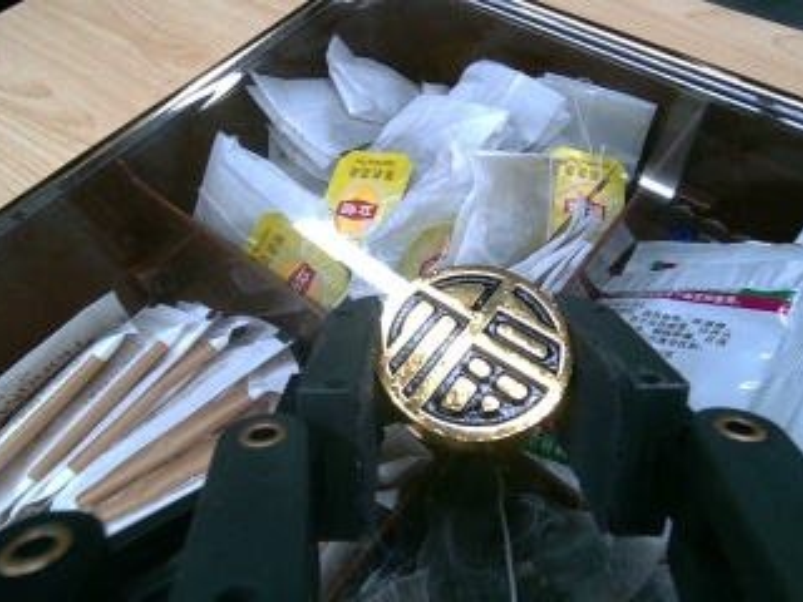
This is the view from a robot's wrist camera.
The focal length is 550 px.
**Question:** Ignore everything else; how wide is the gold medallion? Round it.
**Answer:** 3 cm

**Question:** Report the depth value at the gold medallion.
a) 5 cm
b) 9 cm
c) 3 cm
**Answer:** b

